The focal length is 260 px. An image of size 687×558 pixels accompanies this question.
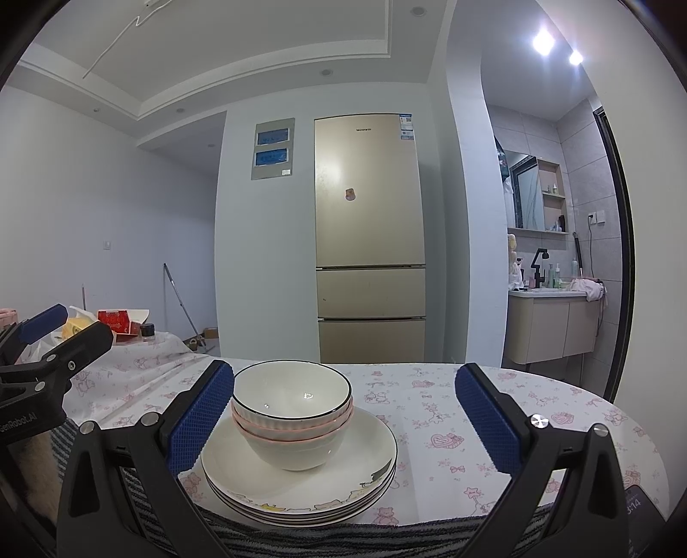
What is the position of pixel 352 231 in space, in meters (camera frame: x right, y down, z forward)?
(0.046, -0.262, 1.233)

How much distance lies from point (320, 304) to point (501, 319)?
96.7 centimetres

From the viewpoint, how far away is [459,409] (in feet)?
1.23

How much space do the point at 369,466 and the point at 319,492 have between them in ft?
0.21

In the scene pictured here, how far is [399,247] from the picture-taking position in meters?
1.21

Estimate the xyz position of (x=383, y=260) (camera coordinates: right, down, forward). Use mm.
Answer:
(190, -122, 1223)

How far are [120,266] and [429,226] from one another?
111.33 inches

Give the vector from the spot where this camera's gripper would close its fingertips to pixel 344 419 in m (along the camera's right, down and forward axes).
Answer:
(0.001, 0.083, 0.087)

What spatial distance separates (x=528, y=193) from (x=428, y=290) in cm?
110.9

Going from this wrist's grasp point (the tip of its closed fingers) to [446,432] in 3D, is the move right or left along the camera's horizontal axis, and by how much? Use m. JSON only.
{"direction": "right", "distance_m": 0.148}

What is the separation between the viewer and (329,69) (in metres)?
1.48

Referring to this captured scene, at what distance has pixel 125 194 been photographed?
6.217ft

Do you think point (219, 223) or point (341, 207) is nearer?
point (341, 207)

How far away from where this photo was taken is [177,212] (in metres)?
2.77

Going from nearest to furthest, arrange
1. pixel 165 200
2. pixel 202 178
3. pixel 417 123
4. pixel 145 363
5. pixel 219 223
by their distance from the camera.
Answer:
pixel 145 363, pixel 417 123, pixel 219 223, pixel 165 200, pixel 202 178

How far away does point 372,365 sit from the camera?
0.60m

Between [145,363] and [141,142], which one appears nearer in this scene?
[145,363]

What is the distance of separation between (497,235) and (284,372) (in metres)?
1.33

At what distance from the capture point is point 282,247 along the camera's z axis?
1804mm

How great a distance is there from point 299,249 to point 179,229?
82.96 inches

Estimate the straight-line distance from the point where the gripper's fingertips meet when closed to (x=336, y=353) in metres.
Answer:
1.19

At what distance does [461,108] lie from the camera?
3.835 feet

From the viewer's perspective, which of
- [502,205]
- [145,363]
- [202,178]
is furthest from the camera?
[202,178]

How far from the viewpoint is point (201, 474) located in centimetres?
20.7

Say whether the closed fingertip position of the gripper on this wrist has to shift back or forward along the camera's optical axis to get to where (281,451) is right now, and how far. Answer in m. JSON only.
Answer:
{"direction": "forward", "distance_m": 0.068}

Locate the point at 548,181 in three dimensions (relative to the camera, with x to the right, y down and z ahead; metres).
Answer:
(1.627, -0.829, 1.493)

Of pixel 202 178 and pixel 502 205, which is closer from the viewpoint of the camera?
pixel 502 205
